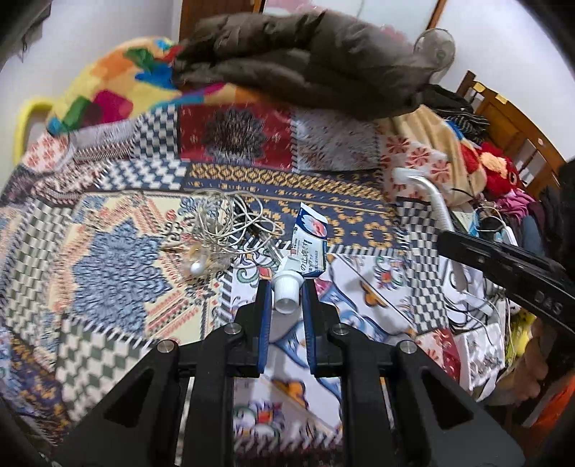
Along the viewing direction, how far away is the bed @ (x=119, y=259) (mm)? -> 184 millimetres
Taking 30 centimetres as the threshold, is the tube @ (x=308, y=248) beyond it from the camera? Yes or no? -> No
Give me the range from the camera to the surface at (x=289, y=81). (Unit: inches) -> 11.5 inches
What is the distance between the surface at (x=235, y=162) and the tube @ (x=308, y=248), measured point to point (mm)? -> 270 millimetres
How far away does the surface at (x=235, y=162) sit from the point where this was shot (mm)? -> 358 millimetres
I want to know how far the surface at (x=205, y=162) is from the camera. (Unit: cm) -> 28.0 centimetres
